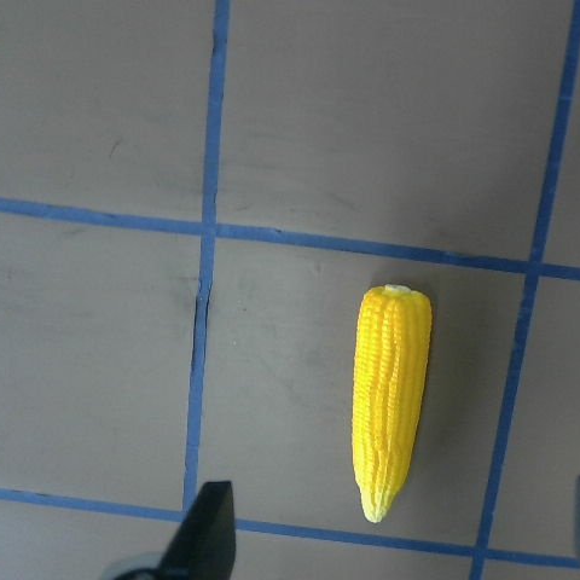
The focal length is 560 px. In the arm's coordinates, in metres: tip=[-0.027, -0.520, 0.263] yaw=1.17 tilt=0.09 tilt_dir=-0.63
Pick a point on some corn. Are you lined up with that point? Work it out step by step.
Corn: at (394, 317)
Going straight down, the gripper lands at: (381, 315)
Offset right in the image ≈ 0.009 m
Offset up in the image ≈ -0.001 m
Image right, in the arm's axes = (cos(yaw), sin(yaw)) = (cos(1.17), sin(1.17)) = (0.390, 0.921)
Image up, in the arm's axes = (-sin(yaw), cos(yaw)) = (-0.921, 0.390)
Move = offset right × image right + offset up × image up = 0.009 × (0.390, 0.921) + (-0.001) × (-0.921, 0.390) = (0.004, 0.008) m
New position = tip + move = (-0.027, -0.520) + (0.004, 0.008) = (-0.023, -0.512) m
Length of the move = √(0.004² + 0.008²) = 0.009 m
Lined up (within 0.02 m)? 0.009 < 0.02, so yes
